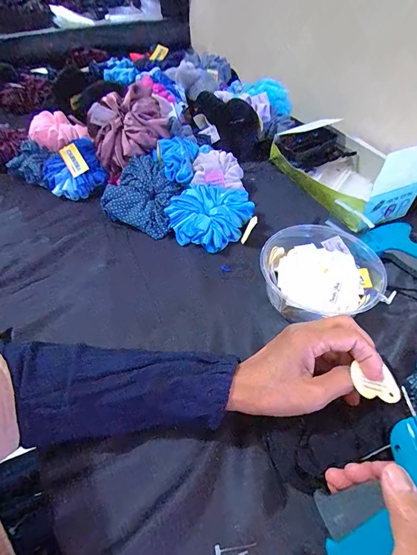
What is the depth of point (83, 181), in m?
0.540
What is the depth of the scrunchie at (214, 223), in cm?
49.9
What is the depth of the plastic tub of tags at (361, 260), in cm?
40.8
